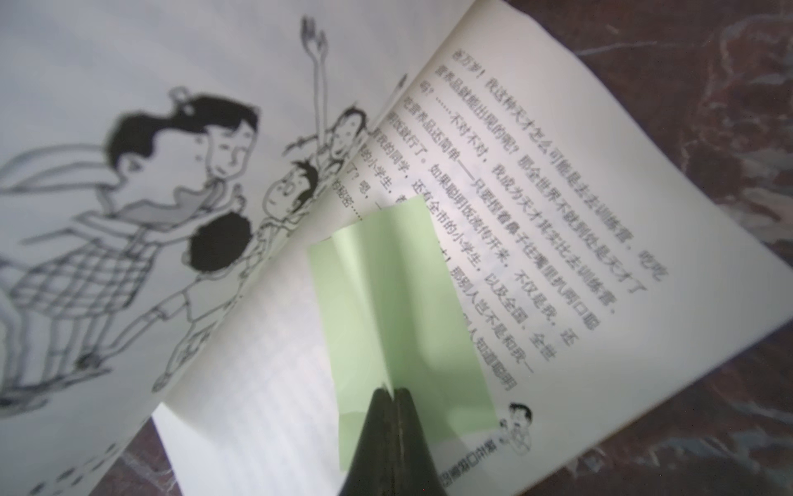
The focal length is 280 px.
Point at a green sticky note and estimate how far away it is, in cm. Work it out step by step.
Position in the image: (397, 339)
Endpoints: (327, 348), (461, 311)
Size in the image = √((461 - 327)² + (348 - 311)²) = 139 px
Real size ≈ 5.0 cm
Depth = focal length × real size / size in the image = 280 × 5.0 / 139 = 10.1 cm
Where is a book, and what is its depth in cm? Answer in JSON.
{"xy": [320, 112], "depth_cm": 6.3}
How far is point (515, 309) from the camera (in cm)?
8.9
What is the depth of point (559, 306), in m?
0.086
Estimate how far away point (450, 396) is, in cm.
9.3
